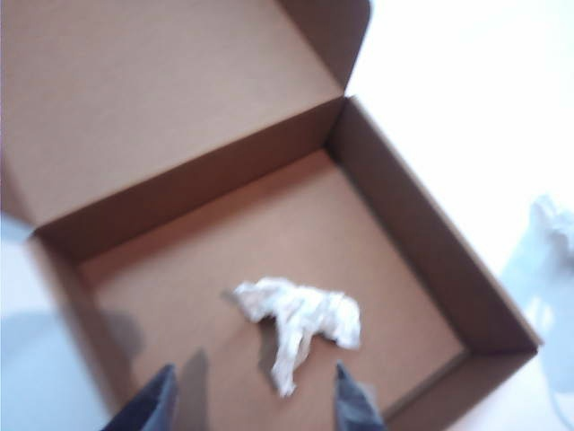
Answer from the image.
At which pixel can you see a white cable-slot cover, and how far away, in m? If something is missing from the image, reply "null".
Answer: null
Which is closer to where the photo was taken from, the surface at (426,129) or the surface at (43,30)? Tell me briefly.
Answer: Looks like the surface at (43,30).
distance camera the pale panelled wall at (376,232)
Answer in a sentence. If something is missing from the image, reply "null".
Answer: null
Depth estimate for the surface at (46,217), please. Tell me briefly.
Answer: Around 0.201 meters.
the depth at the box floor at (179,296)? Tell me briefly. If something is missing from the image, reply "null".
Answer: Approximately 0.256 meters.
